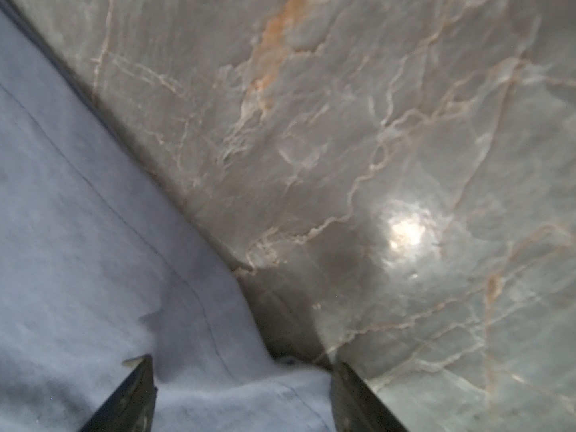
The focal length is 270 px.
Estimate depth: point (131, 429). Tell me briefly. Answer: Maybe 7 centimeters.
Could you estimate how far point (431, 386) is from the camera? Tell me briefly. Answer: Roughly 10 centimeters.
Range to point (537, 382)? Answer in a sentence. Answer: I'd estimate 10 centimeters.
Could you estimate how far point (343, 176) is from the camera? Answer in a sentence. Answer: It's 8 centimeters away.
